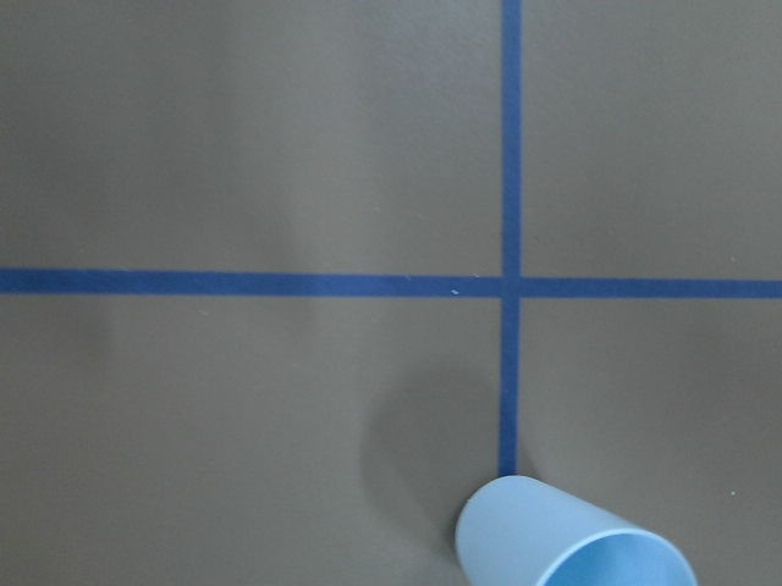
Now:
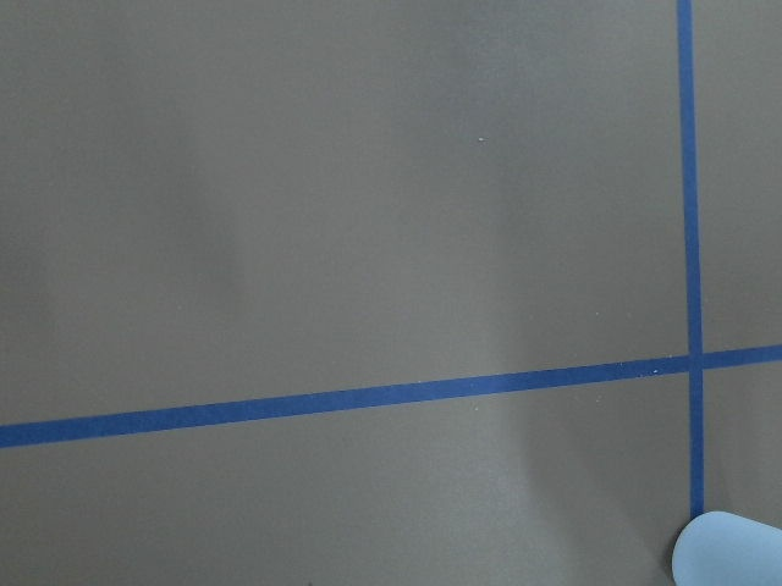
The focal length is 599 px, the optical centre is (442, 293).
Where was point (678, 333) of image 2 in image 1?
[489, 249]
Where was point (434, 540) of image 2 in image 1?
[138, 472]
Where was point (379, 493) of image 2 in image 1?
[62, 406]
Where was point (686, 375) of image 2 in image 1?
[498, 301]
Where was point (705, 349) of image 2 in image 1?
[522, 274]
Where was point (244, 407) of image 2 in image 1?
out of view
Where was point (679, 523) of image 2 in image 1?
[480, 483]
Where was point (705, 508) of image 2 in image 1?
[516, 469]
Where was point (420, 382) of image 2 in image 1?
[127, 271]
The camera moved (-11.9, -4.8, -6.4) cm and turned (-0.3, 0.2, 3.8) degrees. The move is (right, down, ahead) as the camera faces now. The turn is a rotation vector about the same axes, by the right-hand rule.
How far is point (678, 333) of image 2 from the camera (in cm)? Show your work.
Same point in image 1: (489, 249)
Lens distortion: small
With the camera's turn undone = (489, 249) rotated by (0.3, -0.2, -3.8) degrees = (484, 243)
Shift in x = 484 − 678 = -194 px
Pixels from centre = 484 − 442 = 42 px
Depth = (focal length × move right − pixels from centre × move ahead) / shift = (599 × (-11.9) − 42 × (-6.4)) / (-194) = (-7128.1 − (-268.8)) / (-194) = -6859.3 / (-194) = 35.4 cm
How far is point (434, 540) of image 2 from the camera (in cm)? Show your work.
Same point in image 1: (138, 472)
Lens distortion: small
With the camera's turn undone = (138, 472) rotated by (0.3, -0.2, -3.8) degrees = (148, 489)
Shift in x = 148 − 434 = -286 px
Pixels from centre = 148 − 442 = -294 px
Depth = (focal length × move right − pixels from centre × move ahead) / shift = (599 × (-11.9) − (-294) × (-6.4)) / (-286) = (-7128.1 − 1881.6) / (-286) = -9009.7 / (-286) = 31.5 cm
